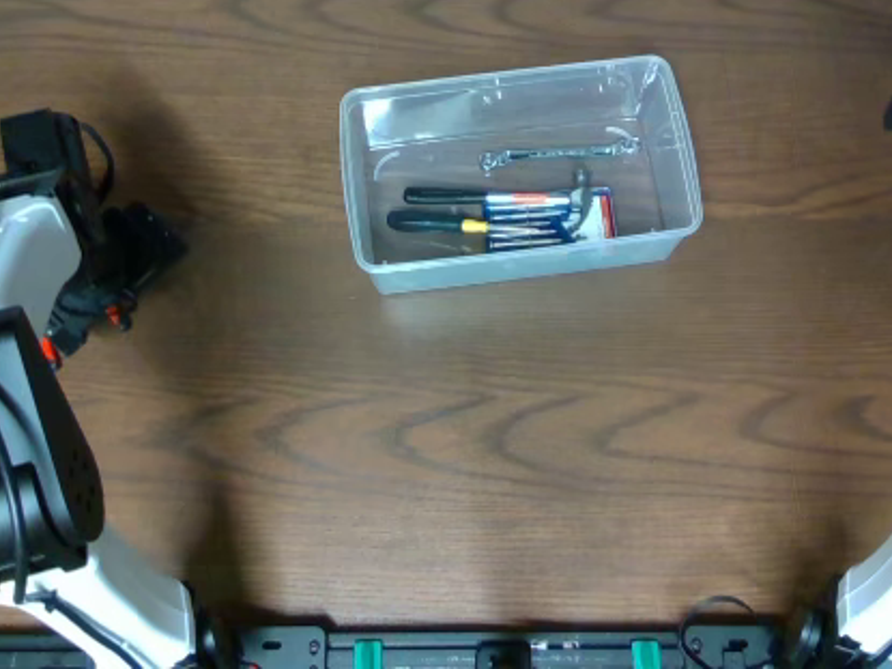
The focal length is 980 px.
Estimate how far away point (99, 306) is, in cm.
83.1
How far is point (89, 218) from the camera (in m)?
0.686
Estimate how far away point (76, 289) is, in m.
0.771
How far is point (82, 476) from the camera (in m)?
0.506
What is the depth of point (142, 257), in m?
0.843
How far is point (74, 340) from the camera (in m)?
0.849
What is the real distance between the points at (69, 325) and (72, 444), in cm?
34.8
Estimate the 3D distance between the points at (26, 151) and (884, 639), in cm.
69.4
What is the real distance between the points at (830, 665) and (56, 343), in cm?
66.1
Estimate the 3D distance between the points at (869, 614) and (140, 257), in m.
0.625
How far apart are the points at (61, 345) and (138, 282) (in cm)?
8.9
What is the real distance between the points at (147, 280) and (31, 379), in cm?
38.3
